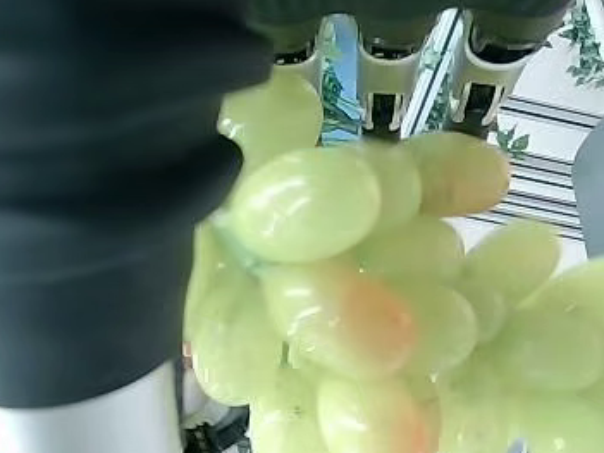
distance from camera to the spot at (484, 276) (centimetres)? 12.3cm
What's the depth to the spot at (486, 310) (centimetres)? 11.8cm
How far off is the spot at (525, 310) from the spot at (496, 421) (centimetres)? 2.6cm
Find the distance between the spot at (389, 59) and the camera. Give it in centimetres. 14.9cm
Say how far the spot at (484, 276) is from the spot at (486, 310). Give it in centimetres. 0.9cm
Say whether the spot at (367, 429) is located less than 20cm from the camera that shot this. Yes or no? Yes
